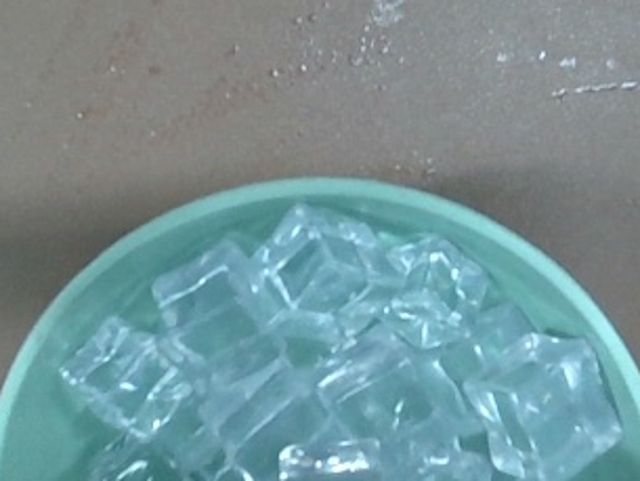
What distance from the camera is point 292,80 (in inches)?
7.89

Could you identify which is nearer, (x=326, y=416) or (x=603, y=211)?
(x=326, y=416)

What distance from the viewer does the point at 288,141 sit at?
0.202m

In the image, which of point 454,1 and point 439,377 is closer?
point 439,377

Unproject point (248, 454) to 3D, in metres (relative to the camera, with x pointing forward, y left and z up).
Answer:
(0.167, 0.014, -0.044)

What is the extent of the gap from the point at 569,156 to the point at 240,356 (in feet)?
0.309

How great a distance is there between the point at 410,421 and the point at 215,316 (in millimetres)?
45

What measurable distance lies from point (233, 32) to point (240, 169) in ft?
0.108

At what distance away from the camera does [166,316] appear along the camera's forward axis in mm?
165

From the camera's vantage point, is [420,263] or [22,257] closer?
[420,263]

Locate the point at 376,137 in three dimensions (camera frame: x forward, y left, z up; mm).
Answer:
(200, -14, 25)

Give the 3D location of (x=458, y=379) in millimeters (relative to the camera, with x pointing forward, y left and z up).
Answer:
(165, -28, -29)

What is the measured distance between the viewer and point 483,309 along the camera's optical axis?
162 millimetres

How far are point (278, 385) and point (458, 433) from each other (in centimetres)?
3.8

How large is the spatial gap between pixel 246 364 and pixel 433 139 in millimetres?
73

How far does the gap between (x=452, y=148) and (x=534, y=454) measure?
0.077 meters

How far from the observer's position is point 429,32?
19.6 cm

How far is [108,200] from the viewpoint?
0.208 metres

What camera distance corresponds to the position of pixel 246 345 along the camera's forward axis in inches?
6.51

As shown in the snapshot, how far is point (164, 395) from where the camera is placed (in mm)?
168

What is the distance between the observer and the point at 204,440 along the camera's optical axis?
168mm
